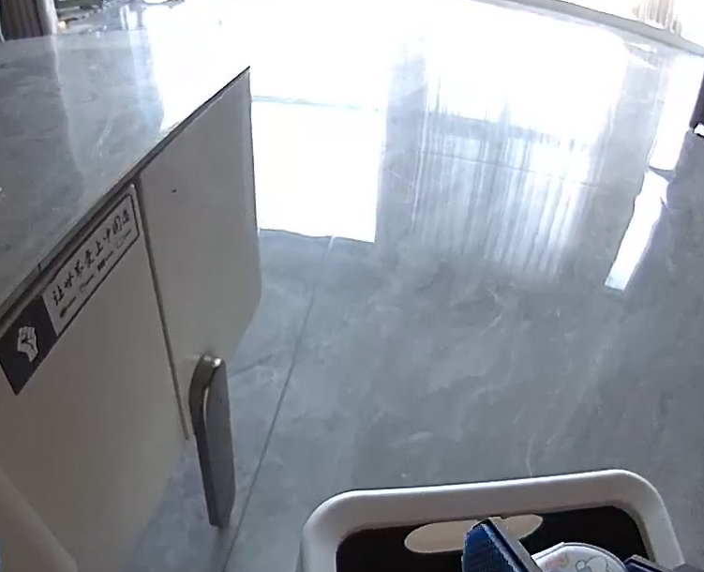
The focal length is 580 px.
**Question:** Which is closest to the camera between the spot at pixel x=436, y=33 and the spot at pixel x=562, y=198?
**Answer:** The spot at pixel x=562, y=198

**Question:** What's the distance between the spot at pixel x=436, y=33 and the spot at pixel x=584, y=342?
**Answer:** 1734 mm

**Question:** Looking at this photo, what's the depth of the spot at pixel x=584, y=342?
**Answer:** 795 mm

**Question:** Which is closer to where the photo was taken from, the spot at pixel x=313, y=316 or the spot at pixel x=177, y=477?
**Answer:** The spot at pixel x=177, y=477

